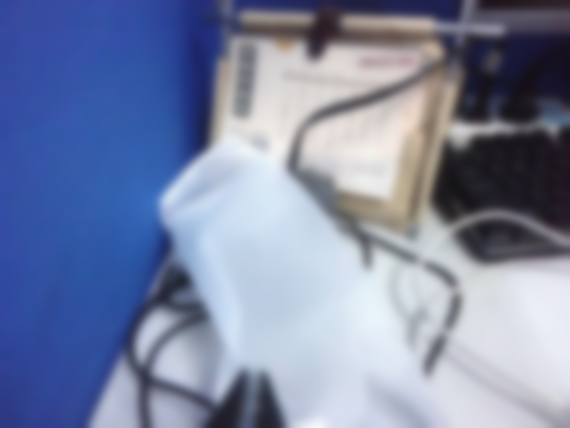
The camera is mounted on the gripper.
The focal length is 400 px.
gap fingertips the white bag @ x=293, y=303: 0.123 m
